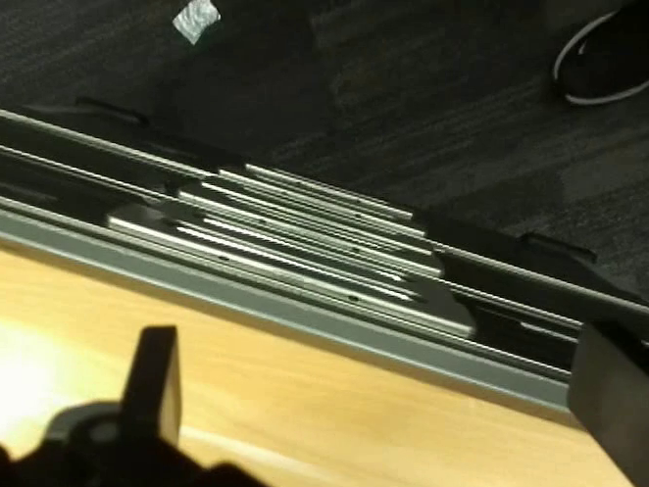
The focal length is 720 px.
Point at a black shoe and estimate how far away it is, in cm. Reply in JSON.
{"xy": [627, 46], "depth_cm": 109.9}
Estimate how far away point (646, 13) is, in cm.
108.0
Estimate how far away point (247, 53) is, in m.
1.200
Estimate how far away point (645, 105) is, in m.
1.140
